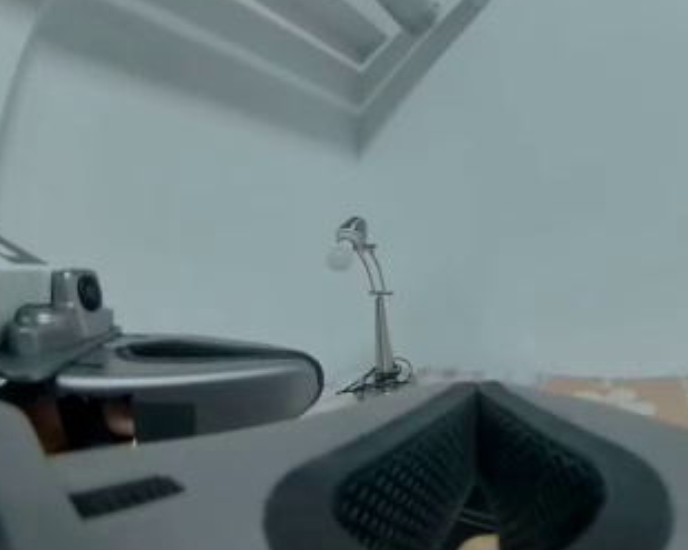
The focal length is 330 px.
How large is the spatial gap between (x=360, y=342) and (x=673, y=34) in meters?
1.260

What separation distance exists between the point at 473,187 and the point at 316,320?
1.897 feet

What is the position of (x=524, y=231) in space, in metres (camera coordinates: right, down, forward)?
(0.433, -0.098, 0.724)

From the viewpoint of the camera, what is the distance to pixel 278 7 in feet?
2.967

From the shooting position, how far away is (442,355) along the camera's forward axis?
910 millimetres

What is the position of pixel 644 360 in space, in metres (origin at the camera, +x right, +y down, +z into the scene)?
(0.627, 0.224, 0.532)

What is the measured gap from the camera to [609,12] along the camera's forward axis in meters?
0.504

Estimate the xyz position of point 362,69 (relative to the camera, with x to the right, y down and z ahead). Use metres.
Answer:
(0.026, -0.756, 1.128)

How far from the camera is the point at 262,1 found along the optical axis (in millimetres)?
872

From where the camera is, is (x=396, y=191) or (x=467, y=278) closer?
(x=467, y=278)

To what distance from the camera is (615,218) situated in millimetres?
562

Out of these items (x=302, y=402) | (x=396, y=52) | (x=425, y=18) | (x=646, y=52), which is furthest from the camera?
(x=396, y=52)

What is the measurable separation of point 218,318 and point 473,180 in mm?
720

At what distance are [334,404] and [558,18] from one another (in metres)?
1.158

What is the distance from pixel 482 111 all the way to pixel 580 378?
29.53 inches

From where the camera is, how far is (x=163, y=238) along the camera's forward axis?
744mm

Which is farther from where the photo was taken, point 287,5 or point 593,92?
point 287,5

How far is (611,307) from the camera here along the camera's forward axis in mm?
583

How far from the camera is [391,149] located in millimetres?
1023

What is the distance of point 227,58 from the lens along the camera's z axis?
2.707 ft

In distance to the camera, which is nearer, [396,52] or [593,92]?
[593,92]

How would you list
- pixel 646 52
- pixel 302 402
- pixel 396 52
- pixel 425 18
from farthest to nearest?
pixel 396 52
pixel 425 18
pixel 646 52
pixel 302 402

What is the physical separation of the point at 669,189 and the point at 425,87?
77.7 cm
